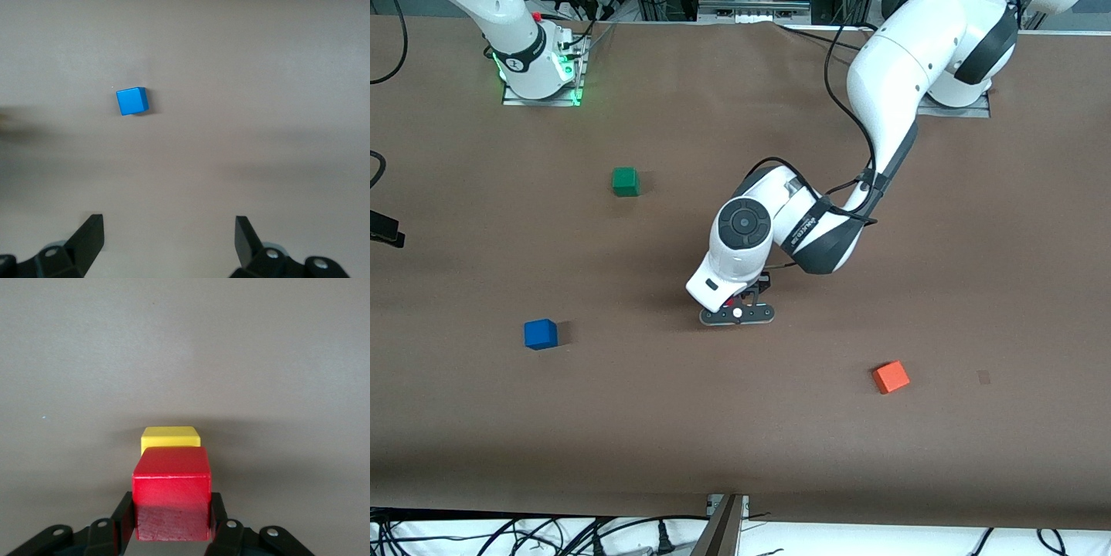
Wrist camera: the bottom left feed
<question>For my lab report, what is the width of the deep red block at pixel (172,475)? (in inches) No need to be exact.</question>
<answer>around 2in</answer>
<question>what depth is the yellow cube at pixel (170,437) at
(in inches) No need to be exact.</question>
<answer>around 8in</answer>
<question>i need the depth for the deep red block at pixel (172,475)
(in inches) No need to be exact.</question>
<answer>around 6in</answer>
